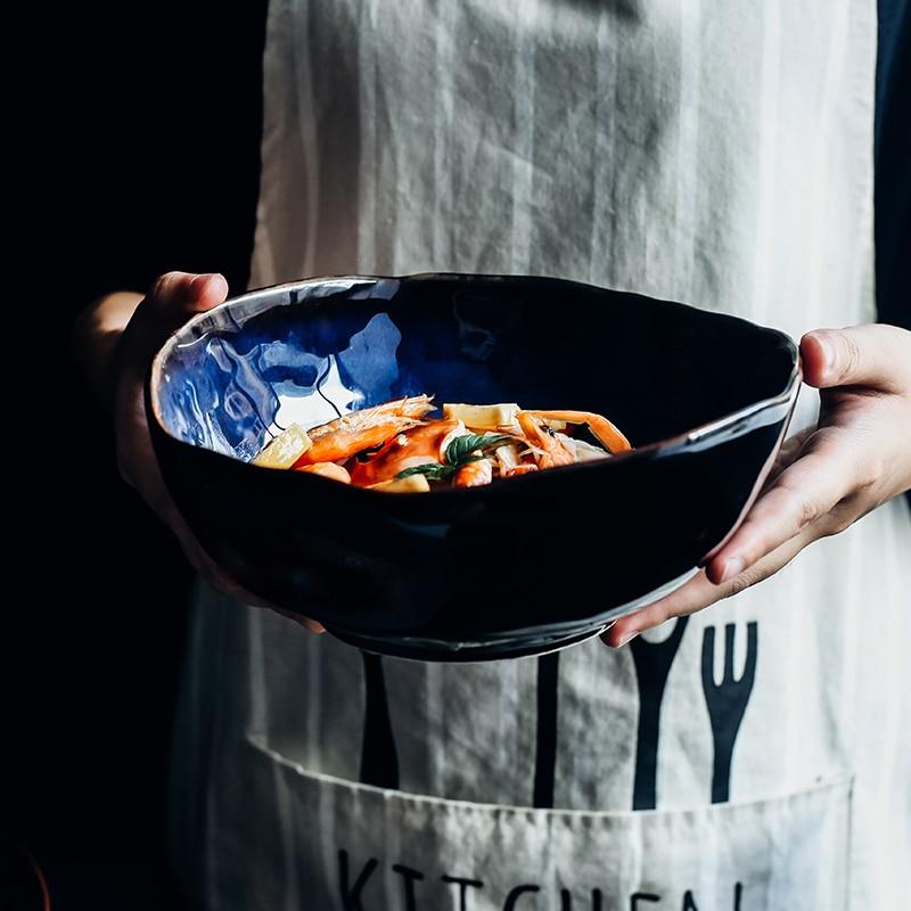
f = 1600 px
[INFO] camera depth of the shrimp located at <363, 429>: 696 mm
[INFO] camera range to the irregular bowl rim: 530 mm
[INFO] depth to the food in bowl: 660 mm
[INFO] the pale vegetable piece located at <482, 415> camera distance: 704 mm
[INFO] pixel <249, 108> camera range: 897 mm
[INFO] Euclidean the shrimp located at <363, 429>–the irregular bowl rim located at <647, 450>: 196 mm
